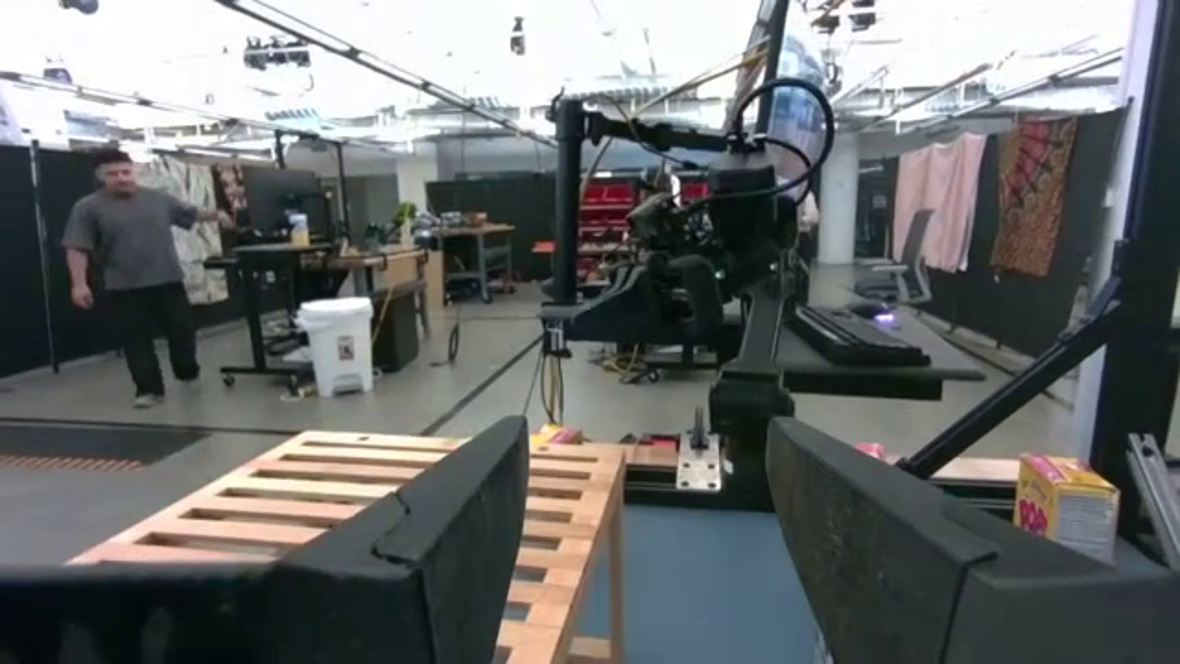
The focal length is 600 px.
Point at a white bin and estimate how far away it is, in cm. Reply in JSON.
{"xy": [334, 321], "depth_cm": 369.2}
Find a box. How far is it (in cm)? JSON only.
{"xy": [1066, 500], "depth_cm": 44.4}
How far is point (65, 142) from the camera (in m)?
4.573
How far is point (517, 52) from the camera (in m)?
4.820
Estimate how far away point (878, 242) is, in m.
5.151
